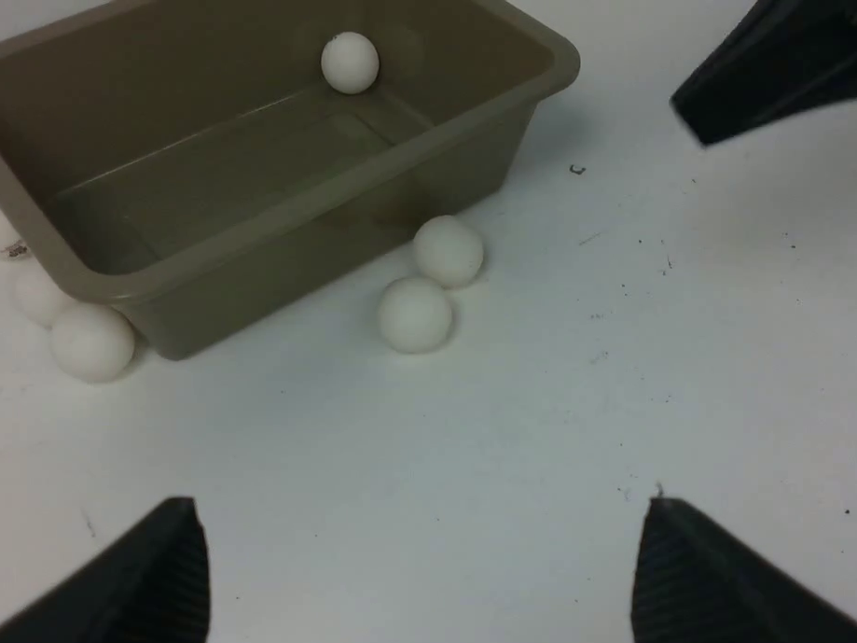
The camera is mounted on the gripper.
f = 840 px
[request] How far should the jaws open to grab the ball located at (414, 304)? Report lengths in cm.
[reply] approx. 4 cm
